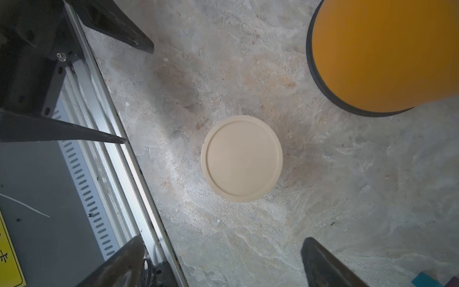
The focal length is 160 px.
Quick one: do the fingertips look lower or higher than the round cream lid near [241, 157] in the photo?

In the photo, the fingertips appear lower than the round cream lid near [241, 157].

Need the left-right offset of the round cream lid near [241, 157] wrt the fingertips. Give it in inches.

Approximately 0.7 inches to the right.

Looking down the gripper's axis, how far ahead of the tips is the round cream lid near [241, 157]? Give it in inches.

Something like 3.1 inches.

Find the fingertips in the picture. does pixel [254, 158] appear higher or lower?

In the picture, pixel [254, 158] appears higher than the fingertips.

